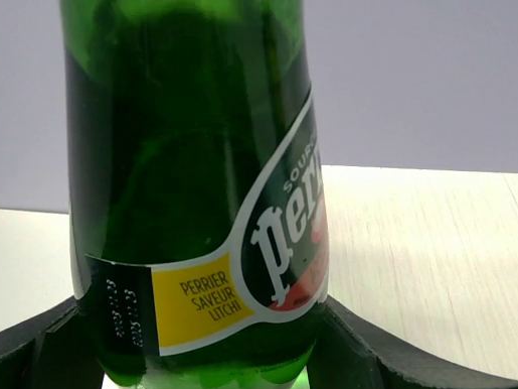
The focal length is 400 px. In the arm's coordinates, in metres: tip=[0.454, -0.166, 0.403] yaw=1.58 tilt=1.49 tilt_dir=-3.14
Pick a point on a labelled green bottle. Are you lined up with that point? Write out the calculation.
Labelled green bottle: at (187, 202)
Going straight down, the gripper lands at: (210, 291)
Gap right in the image: about -0.005 m
Gap up in the image: about -0.014 m, after correcting for the viewing angle (in raw pixels, the point is above the landing spot)
Image right, in the arm's axes = (cos(yaw), sin(yaw)) = (cos(1.58), sin(1.58)) = (-0.009, 1.000)
Image up, in the arm's axes = (-sin(yaw), cos(yaw)) = (-1.000, -0.009)
Move = gap right * image right + gap up * image up = -0.005 * (-0.009, 1.000) + (-0.014) * (-1.000, -0.009) = (0.014, -0.005) m
Target = tip + move = (0.454, -0.166) + (0.014, -0.005) = (0.468, -0.171) m
Length of the move = sqrt(0.014^2 + (-0.005)^2) = 0.015 m
Lined up (within 0.02 m)? 0.015 < 0.02, so yes
